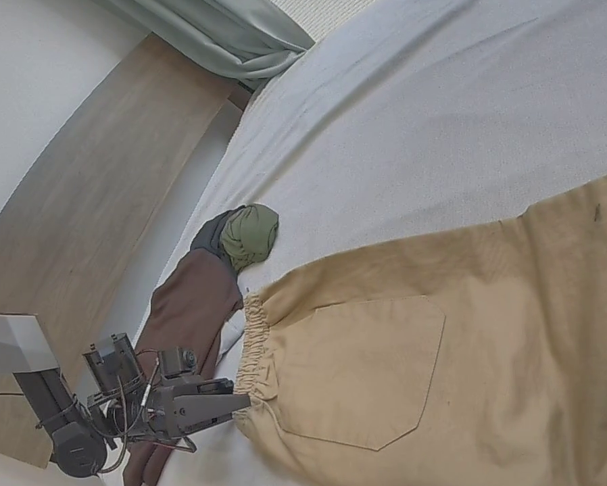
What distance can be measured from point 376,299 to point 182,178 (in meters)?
1.011

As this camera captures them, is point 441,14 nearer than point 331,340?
No

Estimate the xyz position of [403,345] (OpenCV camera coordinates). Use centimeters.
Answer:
(7.5, 7.3, 24.5)

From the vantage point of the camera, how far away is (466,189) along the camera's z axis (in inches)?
12.40

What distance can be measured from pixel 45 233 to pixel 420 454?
1034mm

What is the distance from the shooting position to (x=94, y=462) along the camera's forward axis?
285mm

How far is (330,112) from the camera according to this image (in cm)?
65.1

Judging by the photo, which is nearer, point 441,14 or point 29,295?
point 441,14

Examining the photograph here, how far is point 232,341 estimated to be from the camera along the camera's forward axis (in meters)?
0.473

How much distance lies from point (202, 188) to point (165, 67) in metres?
0.506

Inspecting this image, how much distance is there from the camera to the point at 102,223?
944 millimetres

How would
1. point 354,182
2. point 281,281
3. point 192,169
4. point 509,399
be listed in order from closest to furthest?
point 509,399 < point 281,281 < point 354,182 < point 192,169

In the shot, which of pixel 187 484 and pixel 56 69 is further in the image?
pixel 56 69

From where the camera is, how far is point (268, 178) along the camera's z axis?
698 mm

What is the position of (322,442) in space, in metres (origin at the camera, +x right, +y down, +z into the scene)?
(0.014, 0.139, 0.220)

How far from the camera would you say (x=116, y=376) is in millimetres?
309

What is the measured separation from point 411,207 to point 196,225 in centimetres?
71.0

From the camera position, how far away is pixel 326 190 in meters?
0.511

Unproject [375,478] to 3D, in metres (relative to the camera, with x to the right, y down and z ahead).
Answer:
(0.045, 0.139, 0.176)

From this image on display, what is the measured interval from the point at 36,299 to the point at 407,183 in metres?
0.921

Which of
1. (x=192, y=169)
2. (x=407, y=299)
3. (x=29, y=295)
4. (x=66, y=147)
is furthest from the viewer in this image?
(x=192, y=169)

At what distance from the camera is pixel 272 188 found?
68.0 cm

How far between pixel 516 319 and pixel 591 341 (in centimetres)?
5.4
